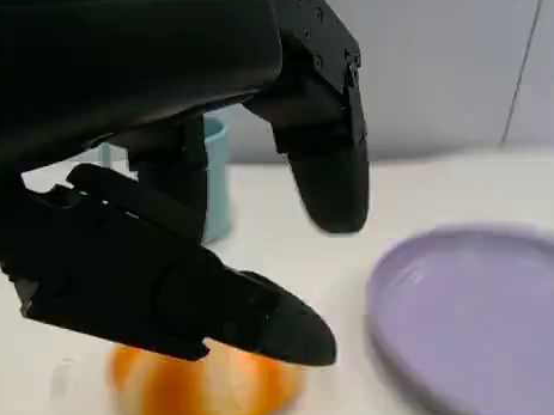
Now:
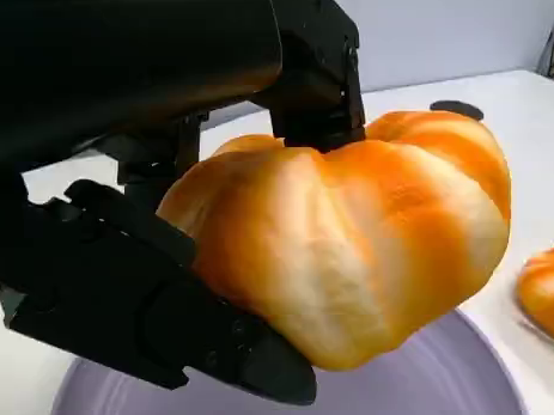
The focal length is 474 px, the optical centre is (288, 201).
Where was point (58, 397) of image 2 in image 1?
[373, 273]
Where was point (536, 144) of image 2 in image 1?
out of view
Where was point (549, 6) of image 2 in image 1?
out of view
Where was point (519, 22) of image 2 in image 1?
out of view
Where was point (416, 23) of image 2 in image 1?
out of view
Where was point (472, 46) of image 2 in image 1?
out of view
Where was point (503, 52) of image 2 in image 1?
out of view
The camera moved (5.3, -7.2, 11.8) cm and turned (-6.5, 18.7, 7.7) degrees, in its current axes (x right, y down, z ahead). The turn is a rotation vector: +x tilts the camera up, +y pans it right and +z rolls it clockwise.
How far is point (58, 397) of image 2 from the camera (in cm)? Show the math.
In image 1: (373, 273)
Lens distortion: small
With the camera's turn undone = (373, 273) rotated by (6.5, -18.7, -7.7) degrees = (222, 217)
Disparity in y = 217 - 397 = -180 px
Pixels from centre = 217 - 201 = 16 px
Depth = (focal length * move down - pixels from centre * move ahead) / disparity = (474 * (-7.2) - 16 * 11.8) / (-180) = (-3412.8 - 188.8) / (-180) = -3601.6 / (-180) = 20.0 cm
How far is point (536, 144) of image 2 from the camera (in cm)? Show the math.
In image 1: out of view, so can't triangulate
Depth by eye ≈ 43.1 cm
